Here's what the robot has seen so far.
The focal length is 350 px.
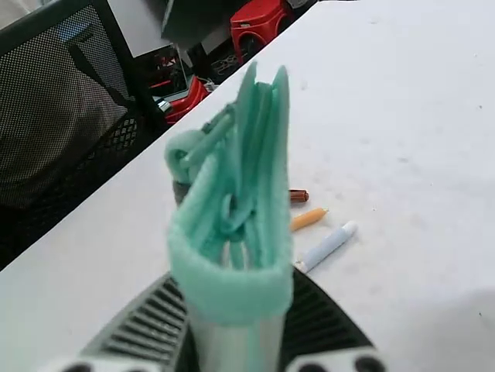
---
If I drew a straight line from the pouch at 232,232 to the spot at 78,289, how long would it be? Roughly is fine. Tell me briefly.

Roughly 38 cm.

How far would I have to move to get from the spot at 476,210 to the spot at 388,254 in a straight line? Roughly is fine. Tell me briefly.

Around 8 cm.

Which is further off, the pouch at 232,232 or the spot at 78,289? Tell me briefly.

The farther one is the spot at 78,289.

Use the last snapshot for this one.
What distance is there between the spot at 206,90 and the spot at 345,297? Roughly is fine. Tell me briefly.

Looks like 164 cm.

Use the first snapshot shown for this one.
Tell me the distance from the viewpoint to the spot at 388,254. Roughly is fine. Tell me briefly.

It's about 30 cm away.

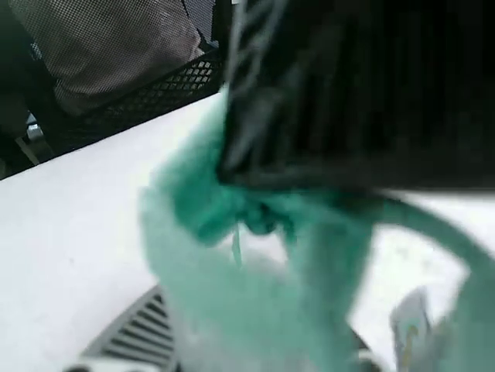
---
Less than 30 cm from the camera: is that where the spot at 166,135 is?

no

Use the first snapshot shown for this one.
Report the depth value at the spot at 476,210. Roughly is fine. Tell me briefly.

Estimated at 30 cm.

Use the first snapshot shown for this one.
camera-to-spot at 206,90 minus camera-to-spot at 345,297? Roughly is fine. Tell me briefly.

About 151 cm.

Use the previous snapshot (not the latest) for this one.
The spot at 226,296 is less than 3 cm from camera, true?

no

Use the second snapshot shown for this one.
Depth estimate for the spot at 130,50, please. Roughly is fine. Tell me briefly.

Looks like 85 cm.

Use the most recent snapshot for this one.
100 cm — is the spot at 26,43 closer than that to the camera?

yes

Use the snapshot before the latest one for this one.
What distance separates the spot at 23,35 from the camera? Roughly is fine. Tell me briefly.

About 62 cm.

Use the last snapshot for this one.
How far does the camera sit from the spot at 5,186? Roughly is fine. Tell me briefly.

About 44 cm.

